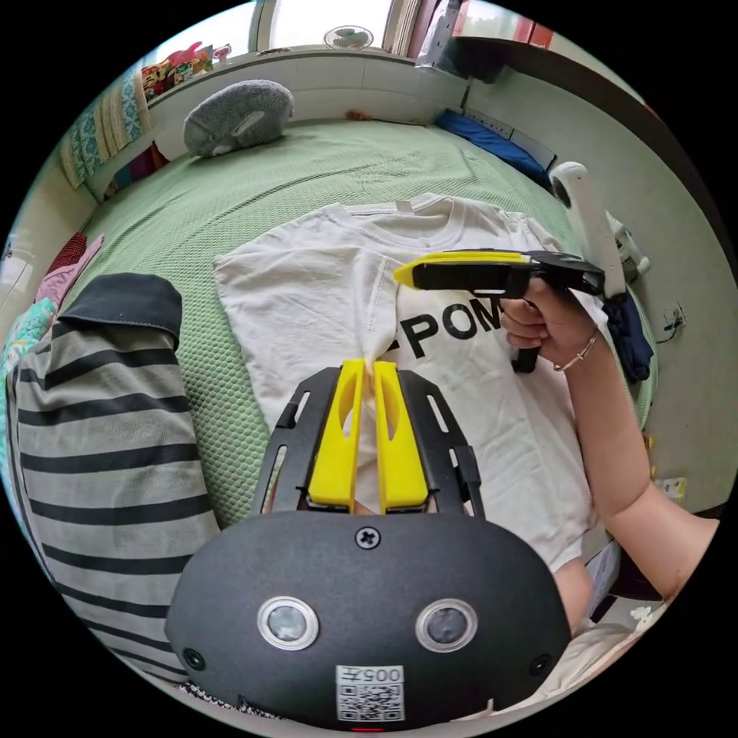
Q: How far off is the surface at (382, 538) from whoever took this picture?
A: That's 46 millimeters.
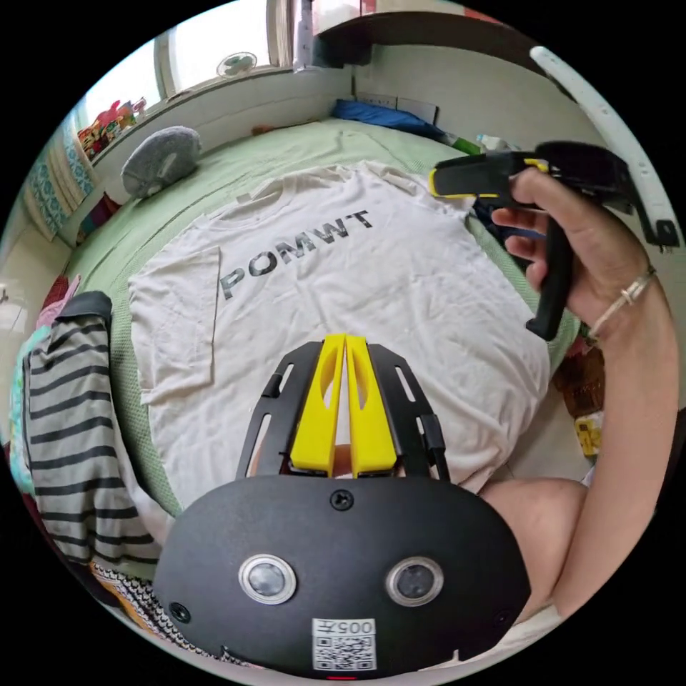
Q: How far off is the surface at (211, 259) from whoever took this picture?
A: That's 317 millimeters.
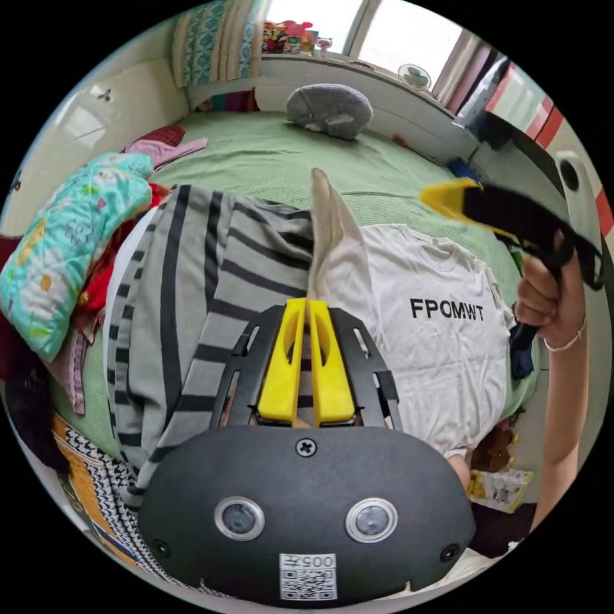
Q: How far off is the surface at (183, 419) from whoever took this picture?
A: That's 109 millimeters.
